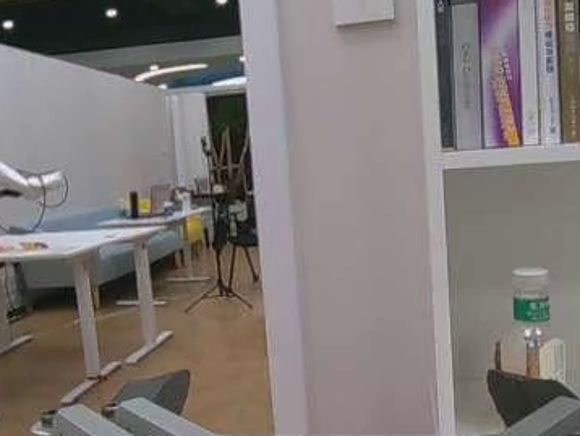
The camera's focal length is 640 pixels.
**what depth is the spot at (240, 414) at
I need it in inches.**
Roughly 112.3 inches from the viewpoint.

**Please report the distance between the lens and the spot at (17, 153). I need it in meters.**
5.223 meters.

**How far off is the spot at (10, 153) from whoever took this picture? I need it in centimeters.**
Roughly 514.5 centimeters.

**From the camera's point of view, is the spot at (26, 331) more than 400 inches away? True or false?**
false

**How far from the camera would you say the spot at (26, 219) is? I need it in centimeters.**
I'd say 504.1 centimeters.

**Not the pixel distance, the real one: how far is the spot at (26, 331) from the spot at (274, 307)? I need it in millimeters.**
approx 4167 millimeters

